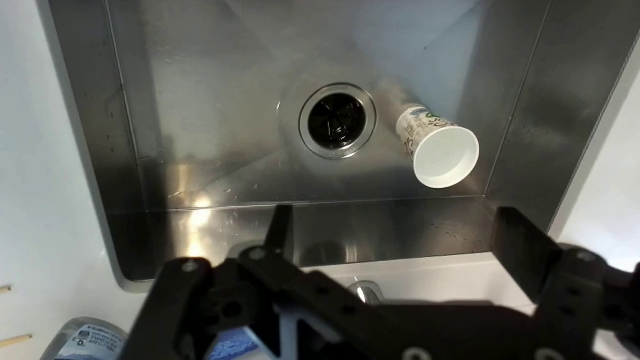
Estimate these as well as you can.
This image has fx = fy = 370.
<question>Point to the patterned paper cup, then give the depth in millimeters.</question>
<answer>426,131, 466 millimetres</answer>
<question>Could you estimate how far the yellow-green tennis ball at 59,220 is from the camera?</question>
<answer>no yellow-green tennis ball in view</answer>
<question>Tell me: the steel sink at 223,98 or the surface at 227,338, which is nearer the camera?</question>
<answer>the surface at 227,338</answer>
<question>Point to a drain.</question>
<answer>337,121</answer>
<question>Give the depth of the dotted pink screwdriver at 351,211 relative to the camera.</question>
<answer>not found</answer>
